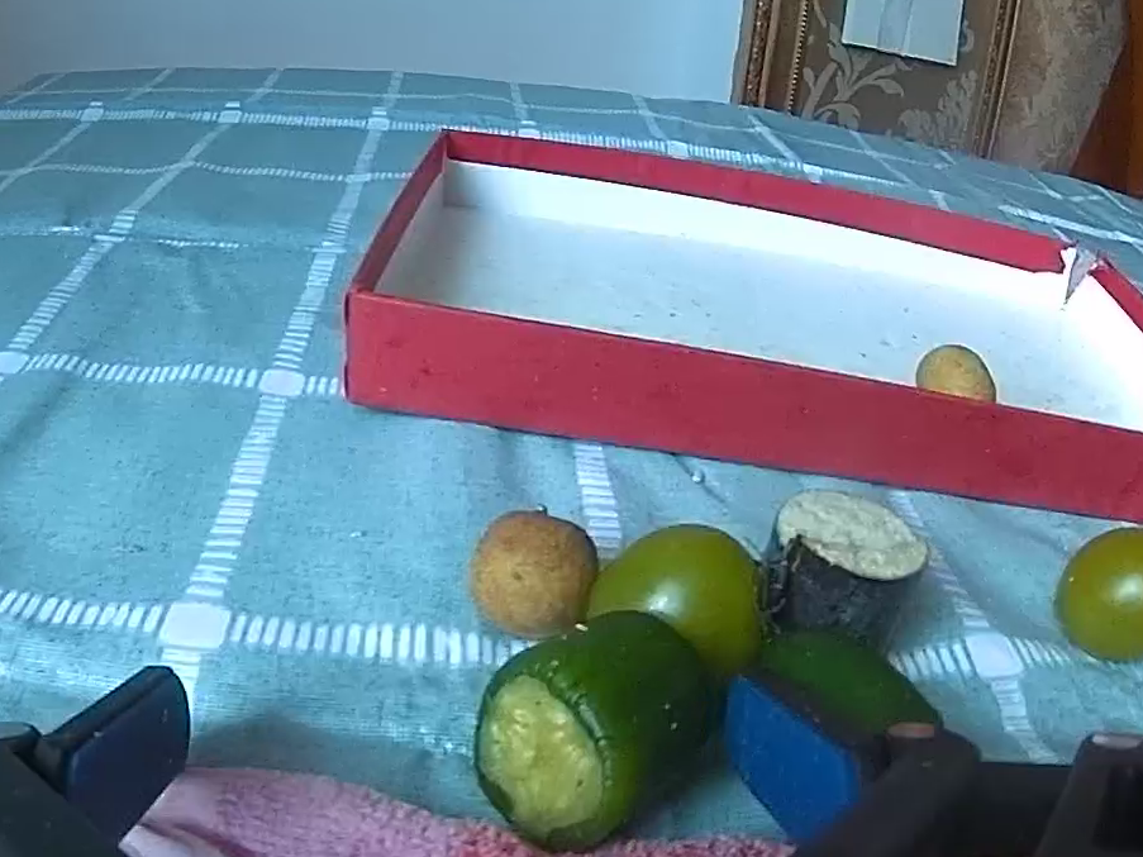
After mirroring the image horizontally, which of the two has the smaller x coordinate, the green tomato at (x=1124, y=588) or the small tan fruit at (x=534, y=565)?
the green tomato
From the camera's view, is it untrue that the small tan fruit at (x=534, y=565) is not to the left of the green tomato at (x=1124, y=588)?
yes
